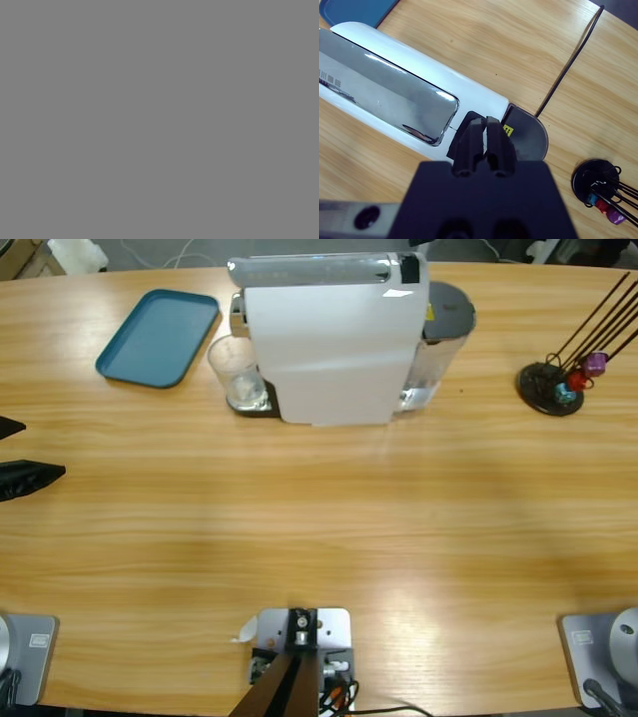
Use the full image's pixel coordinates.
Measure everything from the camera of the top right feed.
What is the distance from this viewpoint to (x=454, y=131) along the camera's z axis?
0.430ft

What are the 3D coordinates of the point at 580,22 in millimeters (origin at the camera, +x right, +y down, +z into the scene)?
(218, -233, 323)

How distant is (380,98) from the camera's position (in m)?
0.13

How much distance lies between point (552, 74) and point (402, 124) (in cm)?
32.8

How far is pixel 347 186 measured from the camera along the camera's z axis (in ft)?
1.22

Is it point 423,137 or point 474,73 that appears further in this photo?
point 474,73

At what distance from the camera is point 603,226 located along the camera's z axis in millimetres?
356

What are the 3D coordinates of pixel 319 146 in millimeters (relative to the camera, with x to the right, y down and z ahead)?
(-421, 50, 366)

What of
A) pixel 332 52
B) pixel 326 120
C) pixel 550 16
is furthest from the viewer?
pixel 326 120

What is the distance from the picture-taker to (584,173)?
33.7cm

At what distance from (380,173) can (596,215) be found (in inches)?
21.38

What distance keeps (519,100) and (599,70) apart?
188 mm

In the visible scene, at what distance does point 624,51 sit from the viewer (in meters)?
0.32

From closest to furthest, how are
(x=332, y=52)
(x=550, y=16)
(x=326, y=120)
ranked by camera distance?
(x=332, y=52) → (x=550, y=16) → (x=326, y=120)

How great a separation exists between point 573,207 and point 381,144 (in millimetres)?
491

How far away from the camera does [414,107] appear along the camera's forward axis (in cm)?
13.0

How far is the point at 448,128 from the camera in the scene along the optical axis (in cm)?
13.1

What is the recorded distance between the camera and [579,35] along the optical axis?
12.81 inches

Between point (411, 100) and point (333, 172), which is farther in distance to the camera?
point (333, 172)

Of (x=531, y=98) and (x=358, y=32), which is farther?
(x=531, y=98)

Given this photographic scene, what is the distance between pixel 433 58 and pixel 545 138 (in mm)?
302

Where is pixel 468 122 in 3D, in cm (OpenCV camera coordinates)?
(-1.3, -0.4, 13.0)

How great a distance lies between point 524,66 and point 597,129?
223 mm
